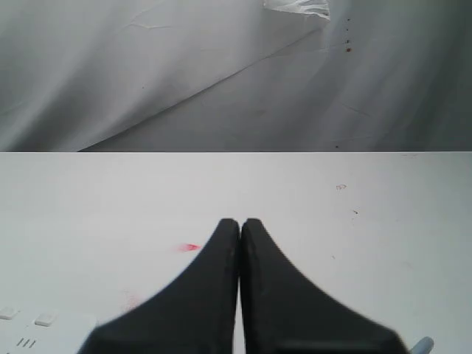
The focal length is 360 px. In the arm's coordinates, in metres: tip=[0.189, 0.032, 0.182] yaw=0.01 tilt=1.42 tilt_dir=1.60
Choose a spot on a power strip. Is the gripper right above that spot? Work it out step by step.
Power strip: pixel (43, 330)
Spot straight below the gripper: below the picture
Offset right in the picture ≈ -0.175 m
Offset up in the picture ≈ 0.113 m
Picture right, in the arm's axes = (cos(yaw), sin(yaw)) = (cos(0.01), sin(0.01)) = (1.000, 0.010)
Picture up, in the arm's axes = (-sin(yaw), cos(yaw)) = (-0.010, 1.000)
Move = offset right * picture right + offset up * picture up = -0.175 * (1.000, 0.010) + 0.113 * (-0.010, 1.000) = (-0.176, 0.111) m
New position = tip + move = (0.189, 0.032) + (-0.176, 0.111) = (0.013, 0.143) m
Length of the move = sqrt((-0.176)^2 + 0.111^2) = 0.208 m
Lined up (within 0.02 m)? 0.208 >= 0.02, so no
